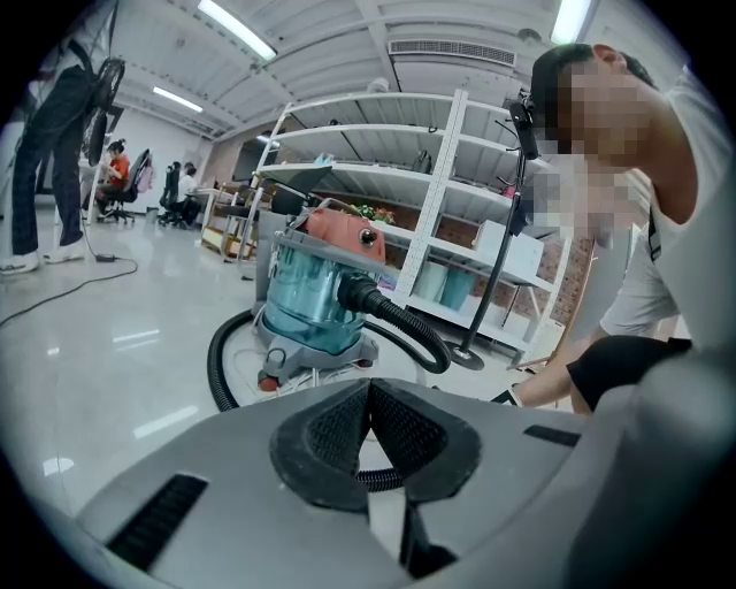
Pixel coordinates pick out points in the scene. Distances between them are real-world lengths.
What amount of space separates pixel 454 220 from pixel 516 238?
0.765 metres

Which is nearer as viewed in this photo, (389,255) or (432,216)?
(432,216)

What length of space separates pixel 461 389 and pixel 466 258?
865 mm

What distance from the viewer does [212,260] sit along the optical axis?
114.4cm

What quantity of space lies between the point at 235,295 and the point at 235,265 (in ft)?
2.354

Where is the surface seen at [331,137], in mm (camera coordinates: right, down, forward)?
(-387, -1589, 1400)

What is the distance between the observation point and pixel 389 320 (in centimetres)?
32.9

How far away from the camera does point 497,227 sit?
100.4cm

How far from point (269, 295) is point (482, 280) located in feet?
6.075

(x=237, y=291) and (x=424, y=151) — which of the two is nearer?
(x=237, y=291)

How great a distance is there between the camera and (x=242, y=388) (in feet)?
1.020

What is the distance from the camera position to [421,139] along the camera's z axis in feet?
3.725

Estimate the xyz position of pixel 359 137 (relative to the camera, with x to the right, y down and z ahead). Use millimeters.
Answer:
(-100, -1501, 1341)

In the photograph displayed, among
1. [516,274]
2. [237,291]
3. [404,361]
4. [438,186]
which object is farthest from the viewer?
[438,186]

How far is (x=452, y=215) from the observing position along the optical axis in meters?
1.548

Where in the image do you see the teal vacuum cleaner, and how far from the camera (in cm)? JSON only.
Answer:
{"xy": [317, 288], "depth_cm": 37.3}

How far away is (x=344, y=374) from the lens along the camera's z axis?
482 mm

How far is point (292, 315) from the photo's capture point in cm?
38.6
